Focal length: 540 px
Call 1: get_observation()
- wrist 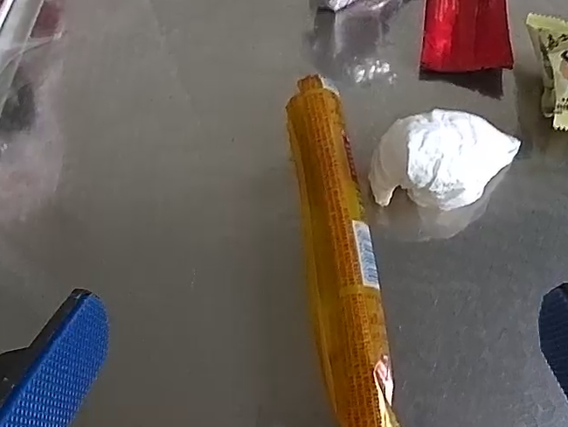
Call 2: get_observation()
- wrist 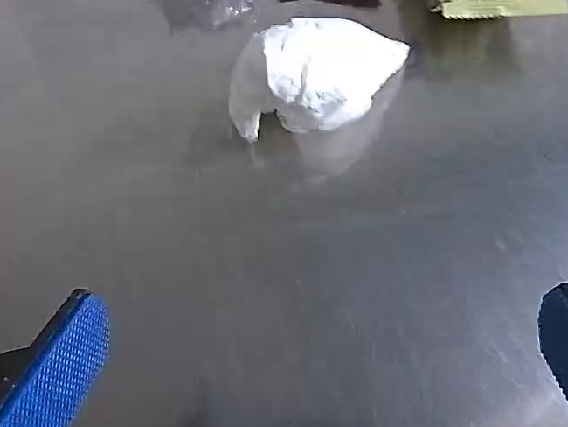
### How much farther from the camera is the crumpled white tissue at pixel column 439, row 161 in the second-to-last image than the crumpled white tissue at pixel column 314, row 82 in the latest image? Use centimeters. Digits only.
4.5

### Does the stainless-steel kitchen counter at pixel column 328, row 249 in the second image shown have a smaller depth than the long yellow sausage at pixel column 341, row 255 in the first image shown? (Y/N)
Y

